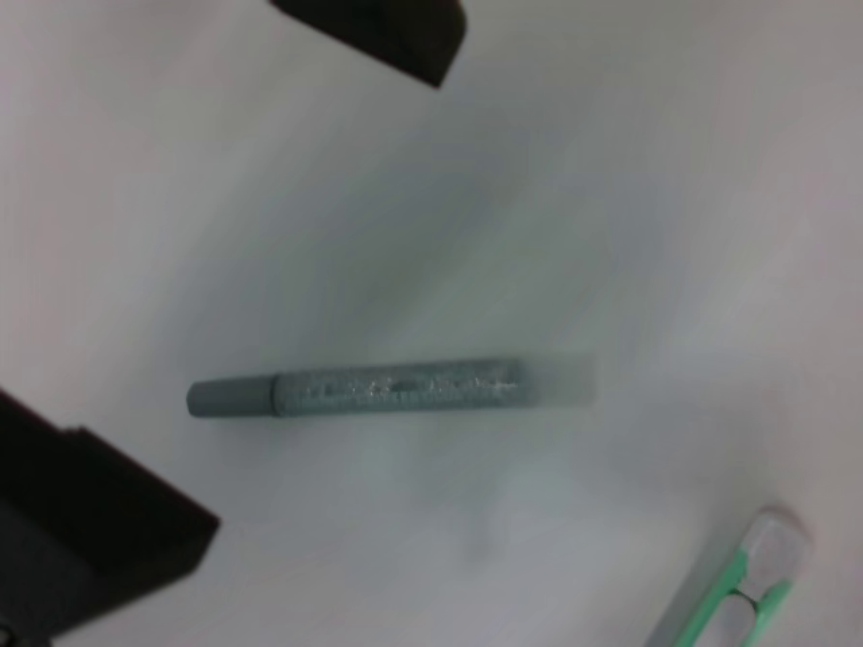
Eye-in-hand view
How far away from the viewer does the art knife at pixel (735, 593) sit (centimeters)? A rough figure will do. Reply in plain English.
Looking through the camera, the art knife at pixel (735, 593) is about 21 centimeters away.
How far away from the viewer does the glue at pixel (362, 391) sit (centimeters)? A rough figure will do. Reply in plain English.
Looking through the camera, the glue at pixel (362, 391) is about 25 centimeters away.
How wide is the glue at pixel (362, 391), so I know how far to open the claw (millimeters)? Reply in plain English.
Edge to edge, the glue at pixel (362, 391) spans 14 millimeters.
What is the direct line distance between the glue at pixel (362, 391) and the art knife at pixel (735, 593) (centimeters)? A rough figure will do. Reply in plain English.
distance from the glue at pixel (362, 391) to the art knife at pixel (735, 593) is roughly 12 centimeters
